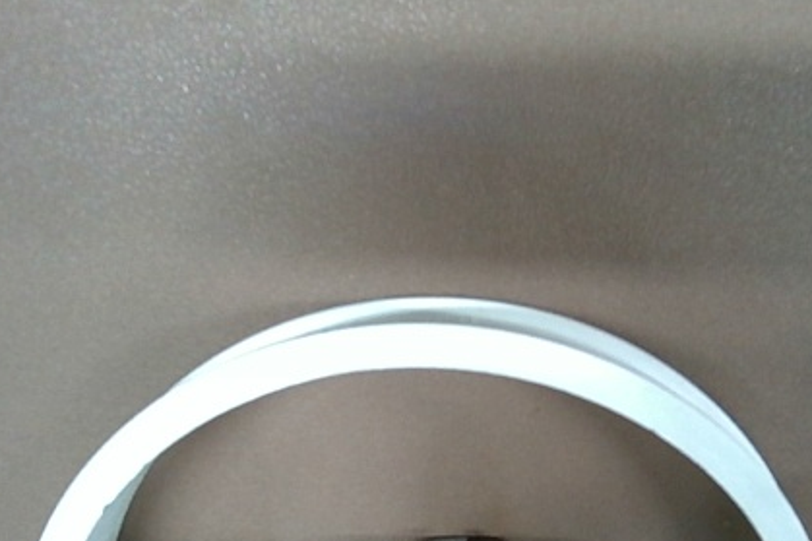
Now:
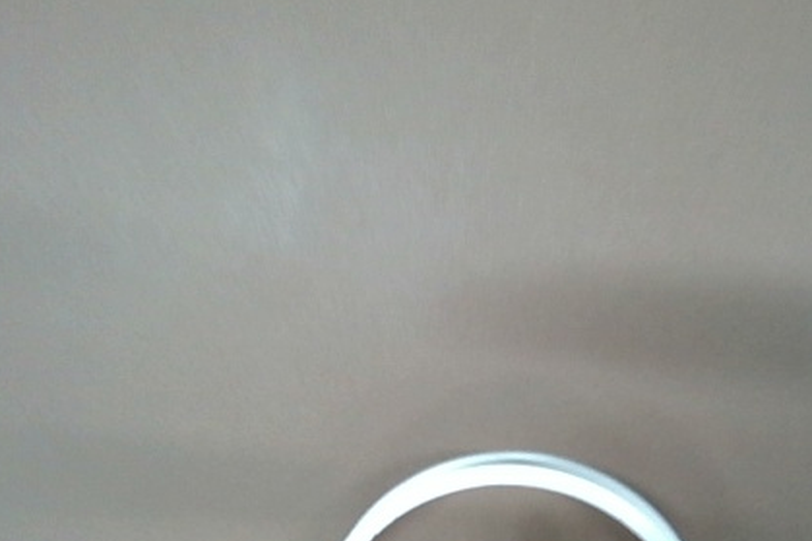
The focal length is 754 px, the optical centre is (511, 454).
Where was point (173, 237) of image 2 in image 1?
out of view
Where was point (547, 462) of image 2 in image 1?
[476, 309]
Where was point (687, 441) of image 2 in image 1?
[776, 240]
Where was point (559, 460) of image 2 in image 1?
[501, 303]
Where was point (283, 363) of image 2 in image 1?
out of view
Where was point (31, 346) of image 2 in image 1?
out of view
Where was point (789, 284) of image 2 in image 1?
out of view
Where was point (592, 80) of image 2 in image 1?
out of view
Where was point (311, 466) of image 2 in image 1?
out of view
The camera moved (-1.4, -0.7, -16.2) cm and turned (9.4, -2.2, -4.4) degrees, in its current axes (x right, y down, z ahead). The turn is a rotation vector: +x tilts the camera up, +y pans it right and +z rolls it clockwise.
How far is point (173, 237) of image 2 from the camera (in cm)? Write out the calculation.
In image 1: out of view, so can't triangulate
Depth by eye ≈ 29.4 cm
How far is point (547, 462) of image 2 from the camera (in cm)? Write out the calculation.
In image 1: (476, 309)
Lens distortion: small
Corrected for the turn = (476, 309) rotated by (-9.4, 2.2, 4.4) degrees = (512, 433)
Shift in x = 512 − 547 = -35 px
Pixels from centre = 512 − 511 = 1 px
Depth = (focal length × move right − pixels from centre × move ahead) ÷ shift = (754 × (-1.4) − 1 × (-16.2)) ÷ (-35) = (-1055.6 − (-16.2)) ÷ (-35) = -1039.4 ÷ (-35) = 29.7 cm
